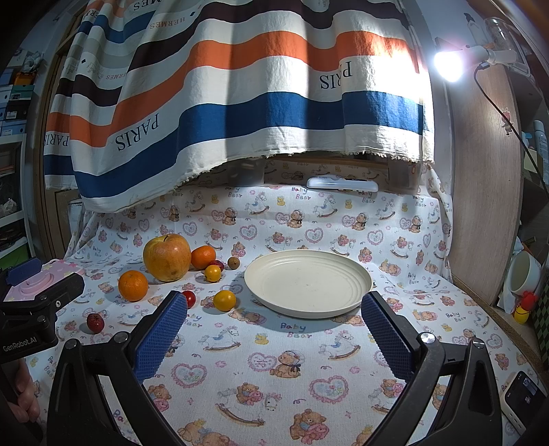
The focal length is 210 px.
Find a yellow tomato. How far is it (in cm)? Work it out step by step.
Pixel: (225, 299)
Opposite edges: (218, 292), (231, 309)
Apparent size = sqrt((231 - 218)^2 + (309 - 292)^2) = 21 px
Physical size: about 2.7 cm
Depth = focal length * physical size / apparent size = 210 * 2.7 / 21 = 27.0 cm
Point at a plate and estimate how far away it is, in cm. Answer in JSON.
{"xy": [305, 284], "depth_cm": 32.0}
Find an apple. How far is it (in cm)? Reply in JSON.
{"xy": [166, 254], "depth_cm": 29.4}
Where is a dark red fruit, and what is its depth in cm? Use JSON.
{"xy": [191, 299], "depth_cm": 25.9}
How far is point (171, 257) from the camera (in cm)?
29.7
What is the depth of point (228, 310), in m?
0.262
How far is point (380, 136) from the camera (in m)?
0.295
